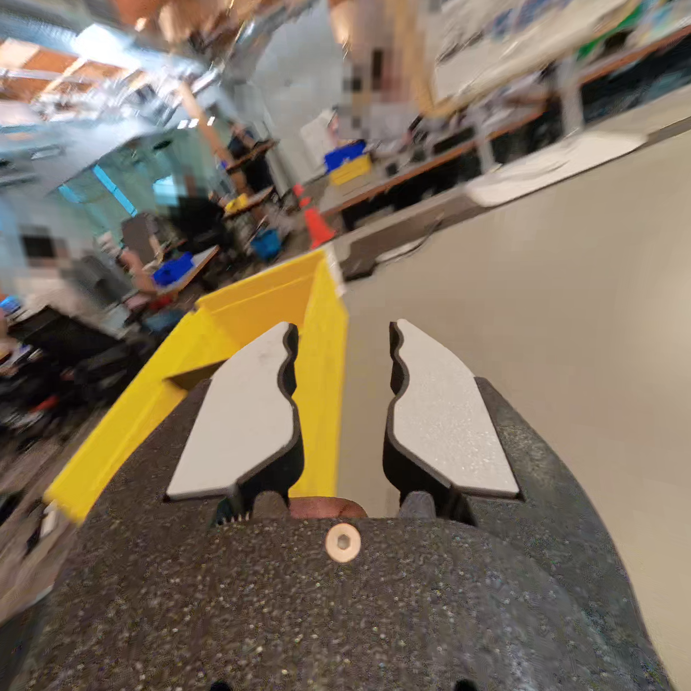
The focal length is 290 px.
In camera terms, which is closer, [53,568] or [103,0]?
[53,568]

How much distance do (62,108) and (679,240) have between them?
7.496 metres

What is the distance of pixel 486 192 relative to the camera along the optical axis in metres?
0.537

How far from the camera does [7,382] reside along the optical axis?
243.5 cm

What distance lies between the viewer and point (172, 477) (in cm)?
6.4

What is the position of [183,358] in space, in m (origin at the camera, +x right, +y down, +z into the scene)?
(-0.207, 0.017, 0.369)

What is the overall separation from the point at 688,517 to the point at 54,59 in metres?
6.932

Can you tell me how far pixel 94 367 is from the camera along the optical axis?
1868mm

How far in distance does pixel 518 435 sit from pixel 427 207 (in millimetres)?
638

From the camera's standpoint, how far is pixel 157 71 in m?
4.687

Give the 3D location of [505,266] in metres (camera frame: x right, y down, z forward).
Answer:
(0.199, -0.098, 0.361)

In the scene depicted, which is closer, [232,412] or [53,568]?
[232,412]

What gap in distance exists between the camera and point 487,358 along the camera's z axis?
273mm

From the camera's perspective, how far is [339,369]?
1.087ft

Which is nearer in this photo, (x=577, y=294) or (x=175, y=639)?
(x=175, y=639)

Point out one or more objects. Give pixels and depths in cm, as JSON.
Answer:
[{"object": "yellow bin", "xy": [325, 374], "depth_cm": 27.8}]

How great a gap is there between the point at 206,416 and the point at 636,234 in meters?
0.438

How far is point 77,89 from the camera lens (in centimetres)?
458.2
